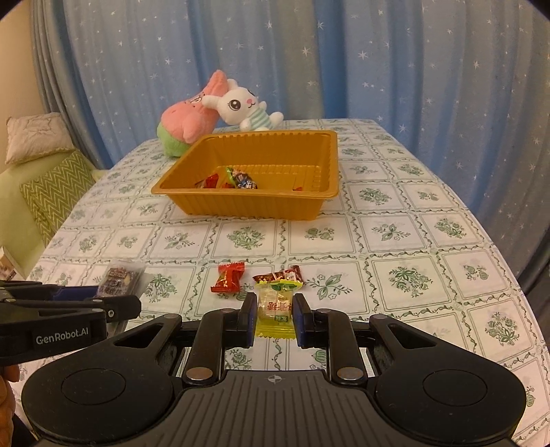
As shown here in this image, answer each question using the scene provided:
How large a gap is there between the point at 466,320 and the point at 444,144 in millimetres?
760

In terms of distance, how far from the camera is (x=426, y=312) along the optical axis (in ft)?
0.749

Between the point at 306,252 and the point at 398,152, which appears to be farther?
the point at 398,152

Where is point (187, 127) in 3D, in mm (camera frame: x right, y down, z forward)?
(-192, -245, 511)

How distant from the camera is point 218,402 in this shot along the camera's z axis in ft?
0.153

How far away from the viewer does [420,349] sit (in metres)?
0.061

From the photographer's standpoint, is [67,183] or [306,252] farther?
[67,183]

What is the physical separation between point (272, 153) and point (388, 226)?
0.854 feet

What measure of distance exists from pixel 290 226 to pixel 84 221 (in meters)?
0.426

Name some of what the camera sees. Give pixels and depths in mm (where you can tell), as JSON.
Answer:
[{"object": "white rabbit", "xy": [248, 106], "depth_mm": 554}, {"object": "dark red candy", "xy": [280, 275]}, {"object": "orange tray", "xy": [248, 206], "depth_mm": 353}, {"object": "yellow-green candy", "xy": [276, 309], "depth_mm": 131}]

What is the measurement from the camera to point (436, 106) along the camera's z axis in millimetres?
641

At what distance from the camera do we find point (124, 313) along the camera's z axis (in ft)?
0.493

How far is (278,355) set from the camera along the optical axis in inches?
8.65

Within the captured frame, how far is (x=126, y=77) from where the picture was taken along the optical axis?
2.788 feet

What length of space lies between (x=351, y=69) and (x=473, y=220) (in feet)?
2.046

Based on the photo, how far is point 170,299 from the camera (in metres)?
0.279

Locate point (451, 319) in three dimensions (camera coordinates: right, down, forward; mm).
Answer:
(187, 86, 215)
